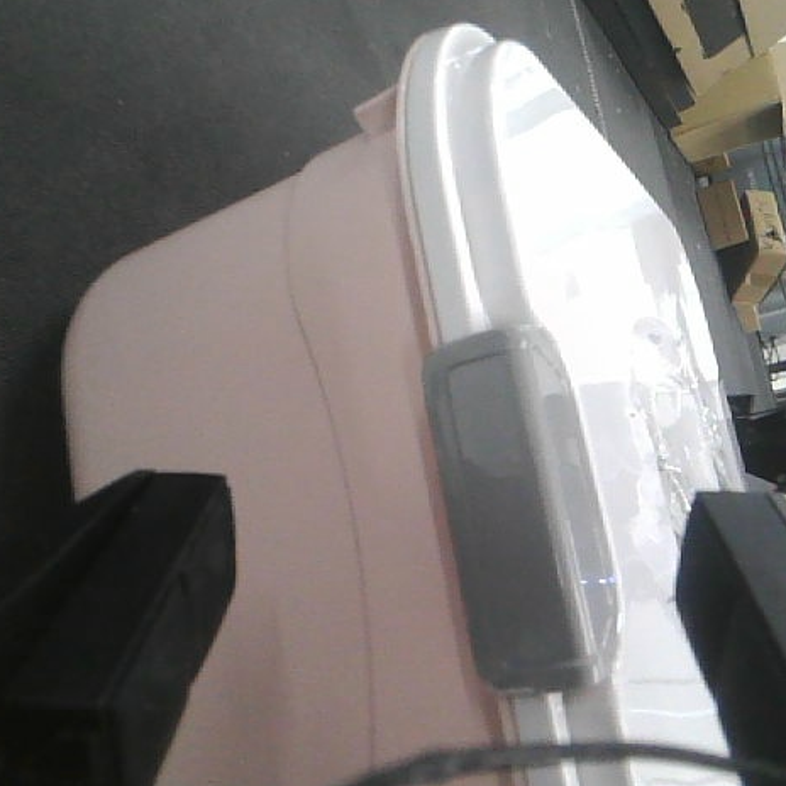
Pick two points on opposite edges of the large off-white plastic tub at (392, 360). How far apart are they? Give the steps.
Real size ≈ 13.7 cm
Opposite edges: (362, 108), (439, 743)
Size in pixels = √((439 − 362)² + (743 − 108)²) = 640 px
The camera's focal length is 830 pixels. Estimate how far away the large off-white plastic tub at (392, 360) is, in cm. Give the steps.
Depth = focal length × real size ÷ size in pixels = 830 × 13.7 ÷ 640 = 17.8 cm
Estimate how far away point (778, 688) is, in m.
0.081
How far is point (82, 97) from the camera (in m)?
0.286
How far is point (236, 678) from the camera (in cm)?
18.6
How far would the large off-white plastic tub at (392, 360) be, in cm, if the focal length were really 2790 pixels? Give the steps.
Depth = focal length × real size ÷ size in pixels = 2790 × 13.7 ÷ 640 = 59.7 cm
